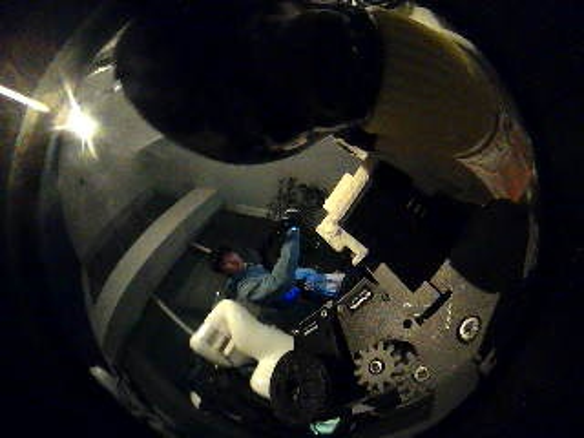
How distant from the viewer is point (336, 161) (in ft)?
5.347

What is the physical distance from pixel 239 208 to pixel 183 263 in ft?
5.270

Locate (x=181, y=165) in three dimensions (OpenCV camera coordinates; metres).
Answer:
(-2.350, -1.093, 2.394)

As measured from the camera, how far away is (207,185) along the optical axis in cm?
264.9

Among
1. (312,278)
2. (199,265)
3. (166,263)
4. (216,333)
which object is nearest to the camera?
(216,333)

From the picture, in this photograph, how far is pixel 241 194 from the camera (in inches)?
101.49

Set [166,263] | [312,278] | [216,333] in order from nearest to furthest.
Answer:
[216,333] < [312,278] < [166,263]

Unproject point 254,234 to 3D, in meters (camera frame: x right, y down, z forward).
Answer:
(-0.685, 0.362, 2.596)

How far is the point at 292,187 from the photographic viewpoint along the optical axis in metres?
2.057

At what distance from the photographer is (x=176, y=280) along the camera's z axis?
1880 millimetres

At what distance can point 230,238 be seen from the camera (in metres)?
2.511

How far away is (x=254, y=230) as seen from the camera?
2.651 m

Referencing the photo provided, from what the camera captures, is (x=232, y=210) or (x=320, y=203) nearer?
(x=320, y=203)

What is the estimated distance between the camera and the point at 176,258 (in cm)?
191.4

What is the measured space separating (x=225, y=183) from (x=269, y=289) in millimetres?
2275

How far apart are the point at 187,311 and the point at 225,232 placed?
161.0 cm

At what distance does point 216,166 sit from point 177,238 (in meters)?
1.424

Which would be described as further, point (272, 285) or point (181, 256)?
point (181, 256)

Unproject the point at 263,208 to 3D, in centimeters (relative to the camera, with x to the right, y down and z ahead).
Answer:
(-52.7, -13.2, 270.9)

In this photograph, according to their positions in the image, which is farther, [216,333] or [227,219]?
[227,219]

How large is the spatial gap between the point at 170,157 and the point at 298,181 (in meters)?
2.910

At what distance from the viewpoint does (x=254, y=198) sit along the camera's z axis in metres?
2.554

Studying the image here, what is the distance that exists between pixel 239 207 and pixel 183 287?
6.323 feet
